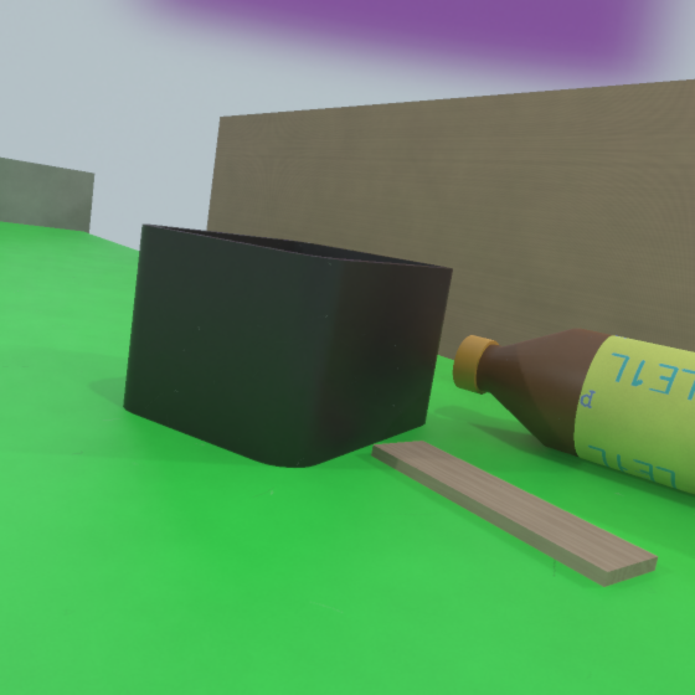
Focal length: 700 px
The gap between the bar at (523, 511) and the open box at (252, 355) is 0.008 m.
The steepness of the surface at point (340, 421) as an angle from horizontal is 90 degrees.
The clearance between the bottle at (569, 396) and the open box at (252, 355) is 0.013 m.
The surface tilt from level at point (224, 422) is 90 degrees.
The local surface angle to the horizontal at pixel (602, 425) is 78 degrees.
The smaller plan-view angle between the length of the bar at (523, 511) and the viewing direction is 38 degrees.
